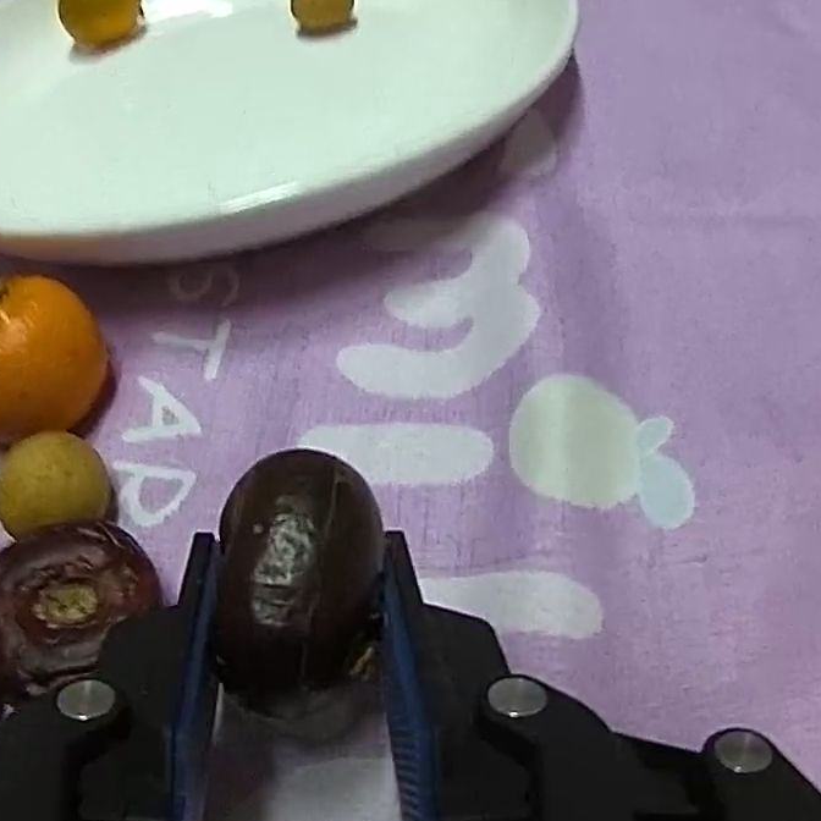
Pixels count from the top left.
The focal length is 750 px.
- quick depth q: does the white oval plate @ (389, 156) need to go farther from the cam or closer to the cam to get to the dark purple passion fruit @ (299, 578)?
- closer
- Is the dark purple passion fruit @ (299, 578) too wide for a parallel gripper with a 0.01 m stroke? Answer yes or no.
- yes
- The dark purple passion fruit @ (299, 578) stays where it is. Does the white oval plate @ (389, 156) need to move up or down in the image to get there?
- down
